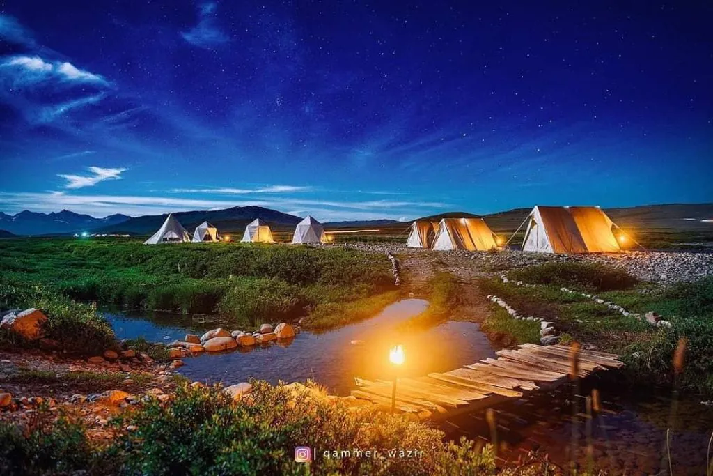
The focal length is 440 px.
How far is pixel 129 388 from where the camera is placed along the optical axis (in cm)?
856

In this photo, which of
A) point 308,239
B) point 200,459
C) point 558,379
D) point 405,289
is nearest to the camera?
point 200,459

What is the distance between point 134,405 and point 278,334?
23.8 ft

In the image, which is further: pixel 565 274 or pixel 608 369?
pixel 565 274

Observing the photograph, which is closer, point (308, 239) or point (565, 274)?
point (565, 274)

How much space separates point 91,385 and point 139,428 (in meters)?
5.23

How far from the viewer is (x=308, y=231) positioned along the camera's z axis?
61188 mm

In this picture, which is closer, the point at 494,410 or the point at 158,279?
the point at 494,410

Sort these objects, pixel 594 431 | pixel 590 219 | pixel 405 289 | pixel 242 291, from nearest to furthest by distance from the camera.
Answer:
1. pixel 594 431
2. pixel 242 291
3. pixel 405 289
4. pixel 590 219

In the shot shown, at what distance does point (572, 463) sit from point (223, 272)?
2226cm

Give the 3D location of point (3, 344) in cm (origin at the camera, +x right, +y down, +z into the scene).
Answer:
(-818, 247, 1011)

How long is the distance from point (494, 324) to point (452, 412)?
25.3 ft

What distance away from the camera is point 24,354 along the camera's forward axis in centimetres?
1006

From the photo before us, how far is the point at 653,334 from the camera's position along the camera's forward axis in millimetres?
11422

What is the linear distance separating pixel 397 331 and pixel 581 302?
7.51m

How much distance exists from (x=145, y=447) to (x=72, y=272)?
31365 mm

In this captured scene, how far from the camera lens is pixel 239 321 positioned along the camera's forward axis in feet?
54.6

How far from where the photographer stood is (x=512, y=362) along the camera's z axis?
9.82m

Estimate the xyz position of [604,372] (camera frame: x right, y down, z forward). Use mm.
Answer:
(5445, 2956, 9602)

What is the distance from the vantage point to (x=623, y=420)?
303 inches

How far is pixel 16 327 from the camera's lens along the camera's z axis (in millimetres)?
10641

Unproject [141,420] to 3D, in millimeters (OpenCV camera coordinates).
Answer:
(-2082, 1768, 4230)

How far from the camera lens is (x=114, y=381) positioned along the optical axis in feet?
28.7
